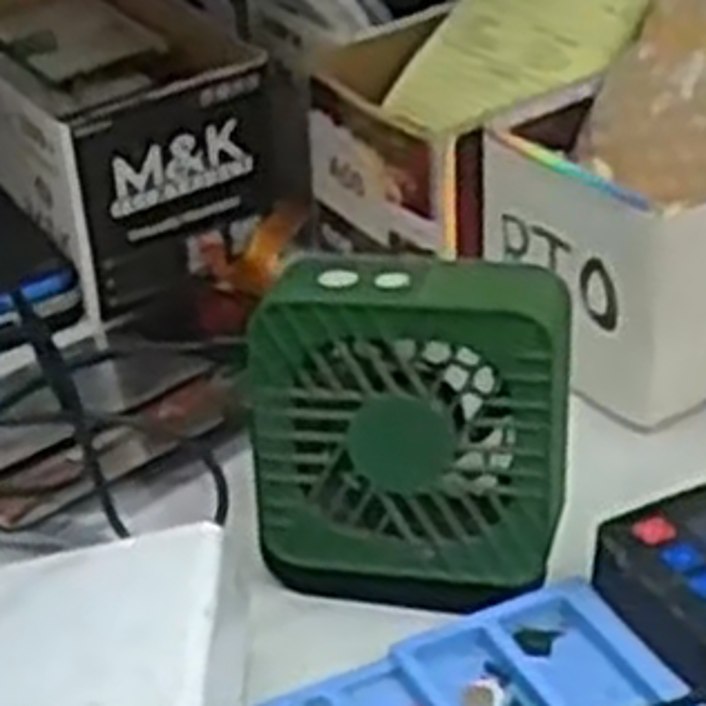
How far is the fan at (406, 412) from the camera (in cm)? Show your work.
Endpoints: (406, 254), (406, 606)
Actual size ≈ 11.1 cm
Size in the image = 606 - 254 = 352 px
Focal length ≈ 1640 px
Depth = focal length · actual size / size in the image = 1640 · 11.1 / 352 = 51.7 cm
